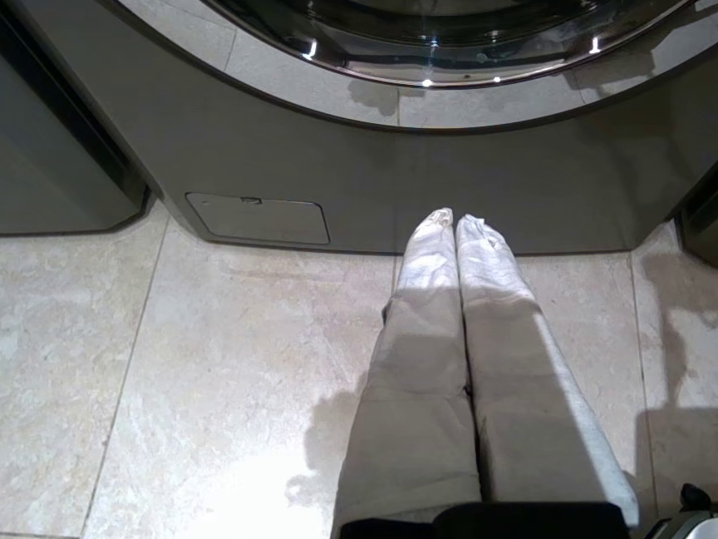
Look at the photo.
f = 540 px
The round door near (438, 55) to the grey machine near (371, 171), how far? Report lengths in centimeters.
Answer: about 17.2 centimeters
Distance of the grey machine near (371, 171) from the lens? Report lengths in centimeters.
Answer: about 58.0 centimeters
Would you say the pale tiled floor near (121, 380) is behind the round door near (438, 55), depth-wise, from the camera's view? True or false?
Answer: true
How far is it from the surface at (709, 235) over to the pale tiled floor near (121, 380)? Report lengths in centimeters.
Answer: about 78.6 centimeters
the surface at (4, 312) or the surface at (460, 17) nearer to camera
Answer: the surface at (460, 17)
